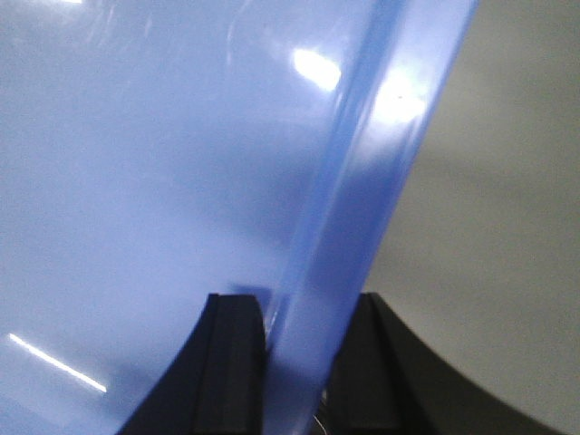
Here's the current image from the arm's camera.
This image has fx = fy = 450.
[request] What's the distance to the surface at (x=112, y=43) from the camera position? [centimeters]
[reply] ~13.9 centimeters.
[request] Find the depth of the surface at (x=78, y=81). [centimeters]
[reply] ~14.3 centimeters.
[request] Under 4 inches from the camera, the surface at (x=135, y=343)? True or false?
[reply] False.
